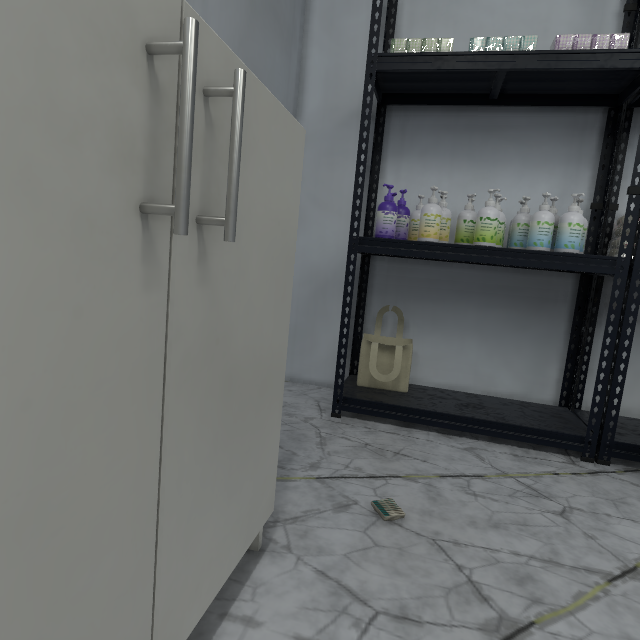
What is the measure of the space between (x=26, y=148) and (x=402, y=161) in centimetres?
178.1

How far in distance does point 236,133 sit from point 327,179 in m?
1.582

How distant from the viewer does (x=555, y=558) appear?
0.952m

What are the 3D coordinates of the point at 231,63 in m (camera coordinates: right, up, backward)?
(-0.099, 0.287, -0.506)

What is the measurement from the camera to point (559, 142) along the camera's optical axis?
173.4 cm

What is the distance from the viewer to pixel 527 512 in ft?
3.704

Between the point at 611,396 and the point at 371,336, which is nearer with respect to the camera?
the point at 611,396

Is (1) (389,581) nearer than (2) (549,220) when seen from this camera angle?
Yes

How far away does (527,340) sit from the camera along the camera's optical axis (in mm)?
1837

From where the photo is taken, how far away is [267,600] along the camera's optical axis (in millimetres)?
763

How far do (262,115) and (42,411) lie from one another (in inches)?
18.15

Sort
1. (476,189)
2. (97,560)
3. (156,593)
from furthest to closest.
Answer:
(476,189), (156,593), (97,560)

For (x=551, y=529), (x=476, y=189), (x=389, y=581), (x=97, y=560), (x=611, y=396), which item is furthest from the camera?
(x=476, y=189)

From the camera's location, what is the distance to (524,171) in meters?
1.774

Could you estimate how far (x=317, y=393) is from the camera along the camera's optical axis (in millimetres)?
1964

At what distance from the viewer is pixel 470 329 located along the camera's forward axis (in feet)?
6.193

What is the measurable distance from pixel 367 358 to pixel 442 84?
1.078 metres

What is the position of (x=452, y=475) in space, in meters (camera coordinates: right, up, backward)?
(0.380, -0.446, -1.295)

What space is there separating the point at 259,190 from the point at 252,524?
548mm

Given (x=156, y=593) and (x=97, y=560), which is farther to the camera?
(x=156, y=593)

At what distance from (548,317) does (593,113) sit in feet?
2.564

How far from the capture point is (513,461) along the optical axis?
143.4 centimetres

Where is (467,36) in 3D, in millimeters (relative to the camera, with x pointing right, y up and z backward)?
(579, 1113, -1773)
